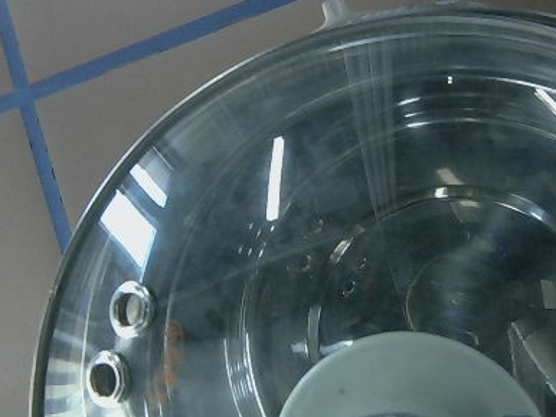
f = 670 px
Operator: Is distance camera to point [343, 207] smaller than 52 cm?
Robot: yes
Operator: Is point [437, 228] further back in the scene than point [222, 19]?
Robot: no
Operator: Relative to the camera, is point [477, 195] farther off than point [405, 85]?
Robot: yes
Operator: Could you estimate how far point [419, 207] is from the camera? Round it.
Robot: approximately 28 cm
